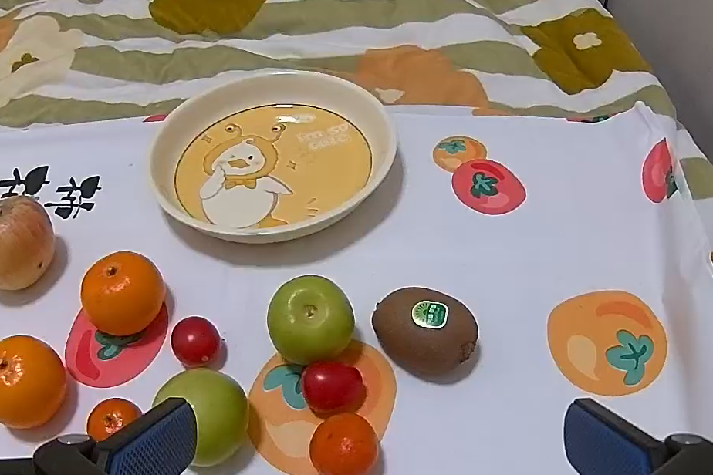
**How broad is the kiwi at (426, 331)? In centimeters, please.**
6.3 centimeters

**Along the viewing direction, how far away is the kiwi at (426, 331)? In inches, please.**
13.0 inches

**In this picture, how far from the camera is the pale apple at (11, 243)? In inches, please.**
13.8 inches

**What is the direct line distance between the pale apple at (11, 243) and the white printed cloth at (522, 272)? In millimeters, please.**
368 millimeters

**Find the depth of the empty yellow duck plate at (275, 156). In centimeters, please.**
46.7 centimeters

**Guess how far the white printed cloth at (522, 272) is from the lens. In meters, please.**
0.403 meters

